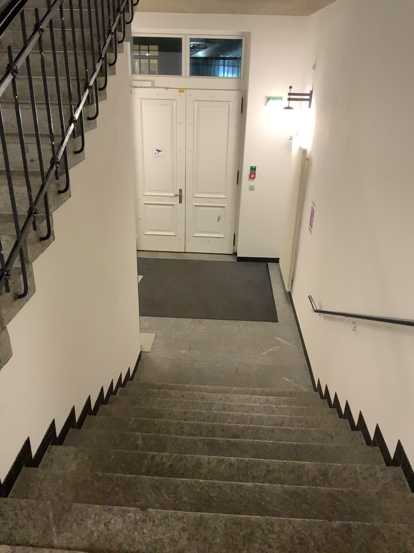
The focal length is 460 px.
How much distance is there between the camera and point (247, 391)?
14.0ft

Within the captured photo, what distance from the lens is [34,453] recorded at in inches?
92.4

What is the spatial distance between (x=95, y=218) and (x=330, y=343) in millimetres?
2265

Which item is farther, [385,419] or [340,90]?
[340,90]

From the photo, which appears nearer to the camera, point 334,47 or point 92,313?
point 92,313

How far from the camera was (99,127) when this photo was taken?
3.26 meters

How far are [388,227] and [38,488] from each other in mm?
2378

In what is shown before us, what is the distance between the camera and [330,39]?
4.55m

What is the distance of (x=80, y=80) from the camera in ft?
8.07

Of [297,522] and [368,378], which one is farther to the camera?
[368,378]

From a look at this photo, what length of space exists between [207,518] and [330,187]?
130 inches

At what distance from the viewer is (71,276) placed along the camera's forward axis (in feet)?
9.13

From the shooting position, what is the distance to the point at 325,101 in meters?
4.70

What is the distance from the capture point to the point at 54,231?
8.09ft

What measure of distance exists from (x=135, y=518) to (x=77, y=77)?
7.05 feet

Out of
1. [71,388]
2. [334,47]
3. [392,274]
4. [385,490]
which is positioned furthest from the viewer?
[334,47]

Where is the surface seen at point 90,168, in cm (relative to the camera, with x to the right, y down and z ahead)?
(-77, -67, 303)

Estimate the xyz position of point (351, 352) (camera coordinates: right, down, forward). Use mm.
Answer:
(1078, 604, 3393)

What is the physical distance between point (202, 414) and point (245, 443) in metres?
0.64

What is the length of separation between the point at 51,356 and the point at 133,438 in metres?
0.74

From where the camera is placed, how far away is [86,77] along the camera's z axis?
8.13 ft

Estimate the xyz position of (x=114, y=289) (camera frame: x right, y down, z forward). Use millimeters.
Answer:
(-781, 161, 3891)

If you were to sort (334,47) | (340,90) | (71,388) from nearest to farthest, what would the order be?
(71,388), (340,90), (334,47)
